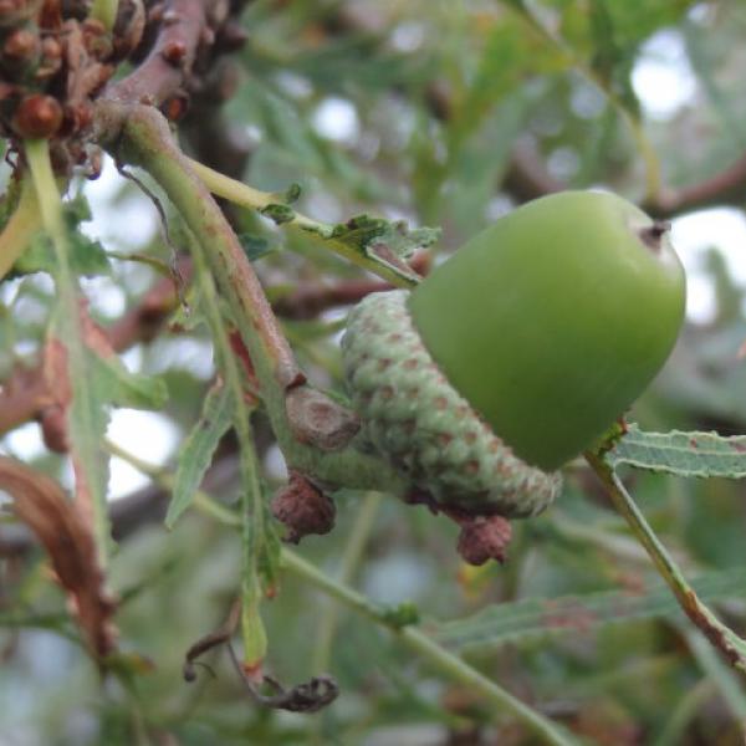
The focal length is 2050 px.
### Assess if the immature acorn at (517,351) is at a larger distance from the camera than the serrated leaf at (601,607). (yes/no)
no

### What distance is the spot at pixel (413,353) from the camera at? Answer in a sentence.
The spot at pixel (413,353) has a depth from the camera of 13.2 centimetres.

### Find out if the spot at pixel (473,285) is farther than 20 centimetres from the camera
(yes/no)
no

### What's the distance to the spot at pixel (621,325) from the camera position? Answer in a sentence.
The z-distance from the camera to the spot at pixel (621,325) is 13.1 centimetres.

### How far from the camera would you say the spot at pixel (575,256) is? Answer in a sentence.
From where the picture was taken, the spot at pixel (575,256) is about 13.2 centimetres away.

